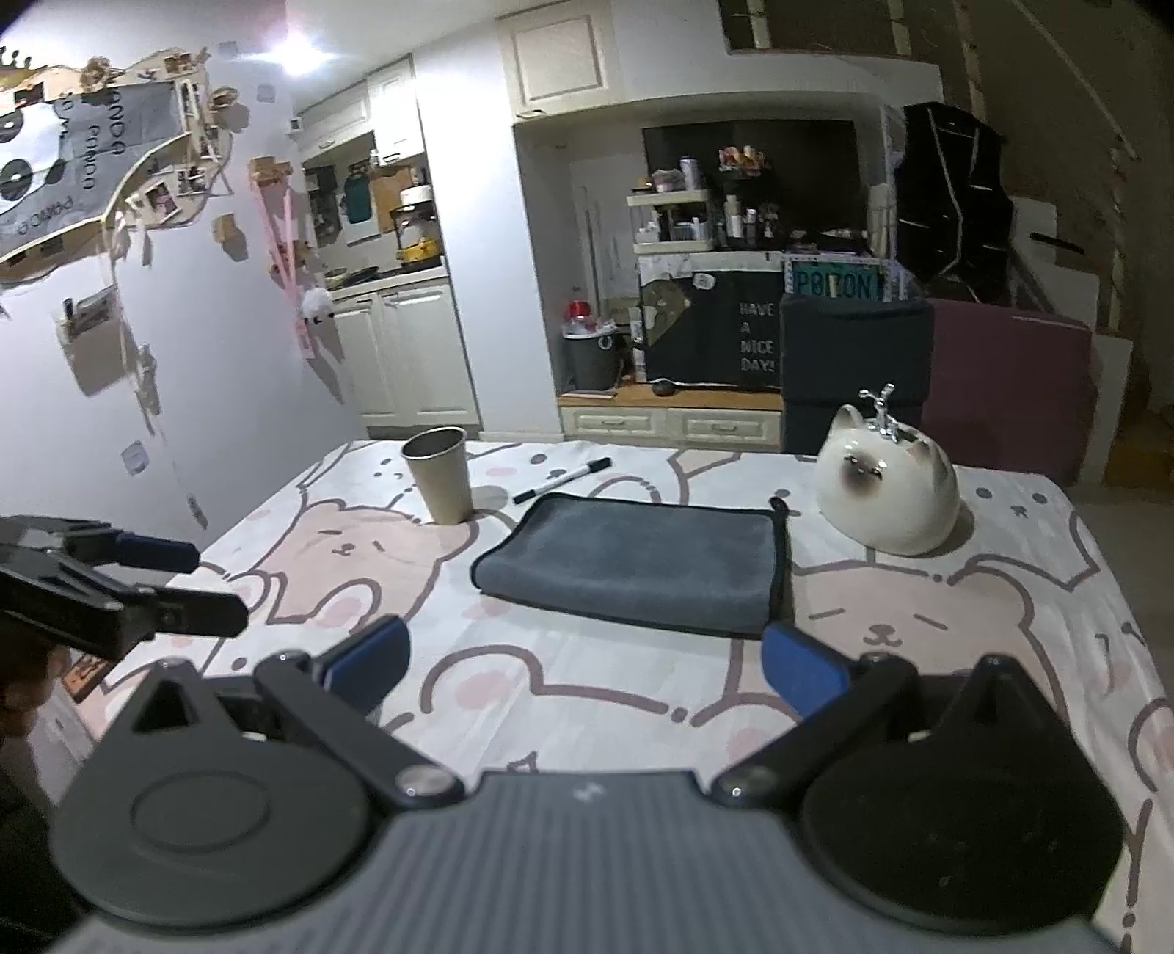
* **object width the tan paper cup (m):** 0.066
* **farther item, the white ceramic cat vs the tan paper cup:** tan paper cup
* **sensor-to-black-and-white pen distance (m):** 0.751
